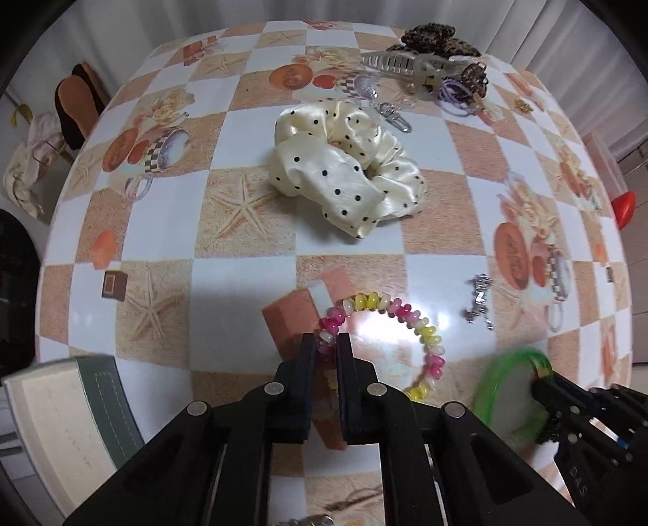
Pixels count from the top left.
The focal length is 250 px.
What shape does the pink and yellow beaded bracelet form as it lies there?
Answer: It forms a ring, roughly a circle.
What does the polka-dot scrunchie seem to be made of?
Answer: Satin-like fabric
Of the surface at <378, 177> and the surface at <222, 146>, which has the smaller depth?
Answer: surface at <378, 177>
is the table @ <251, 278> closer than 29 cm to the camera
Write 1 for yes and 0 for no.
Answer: 1
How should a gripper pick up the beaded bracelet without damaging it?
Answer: Grip it gently by a few beads and lift slowly so the string isn't stretched.
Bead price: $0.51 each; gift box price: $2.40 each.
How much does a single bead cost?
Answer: A single bead costs $0.51.
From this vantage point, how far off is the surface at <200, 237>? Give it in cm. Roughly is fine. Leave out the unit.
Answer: 14
